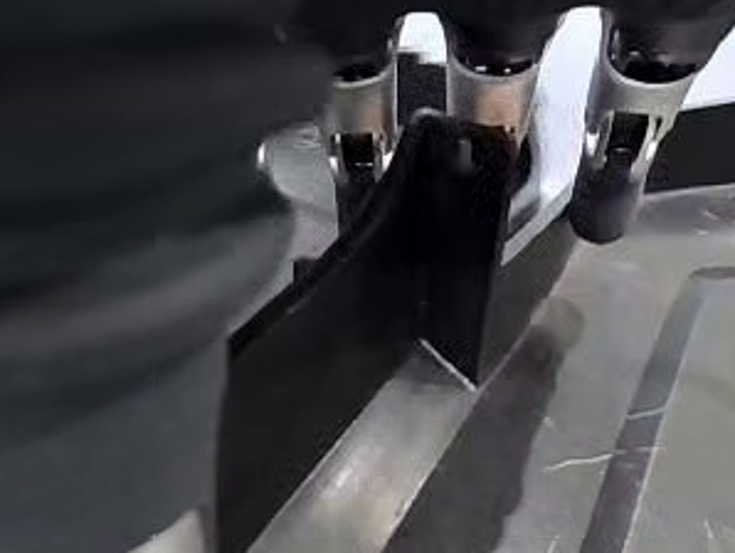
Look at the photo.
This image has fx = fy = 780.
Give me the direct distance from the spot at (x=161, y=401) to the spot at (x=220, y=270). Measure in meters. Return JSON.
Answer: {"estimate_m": 0.013}
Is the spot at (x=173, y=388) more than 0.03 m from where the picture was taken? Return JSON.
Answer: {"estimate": true}
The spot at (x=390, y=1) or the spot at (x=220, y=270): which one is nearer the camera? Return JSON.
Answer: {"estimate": "spot at (x=220, y=270)"}
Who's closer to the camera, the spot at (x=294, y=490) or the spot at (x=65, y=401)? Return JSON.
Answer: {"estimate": "spot at (x=65, y=401)"}
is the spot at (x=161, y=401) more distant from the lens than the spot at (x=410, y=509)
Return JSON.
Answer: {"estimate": false}
